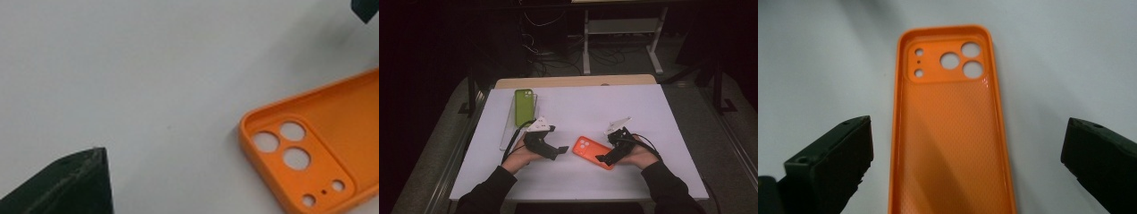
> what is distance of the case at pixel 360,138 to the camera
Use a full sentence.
The z-distance from the camera to the case at pixel 360,138 is 19.9cm.
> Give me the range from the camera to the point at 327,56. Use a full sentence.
The point at 327,56 is at a depth of 25.8cm.
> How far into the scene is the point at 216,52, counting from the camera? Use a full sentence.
The point at 216,52 lies at roughly 26.5cm from the camera.
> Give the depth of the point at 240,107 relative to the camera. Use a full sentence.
The point at 240,107 is at a depth of 22.4cm.
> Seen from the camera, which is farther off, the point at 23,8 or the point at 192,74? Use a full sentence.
Between the point at 192,74 and the point at 23,8, the one that lies farther from the camera is the point at 23,8.
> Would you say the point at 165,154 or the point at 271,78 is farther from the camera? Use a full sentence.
Between the point at 165,154 and the point at 271,78, the more distant from the lens is the point at 271,78.
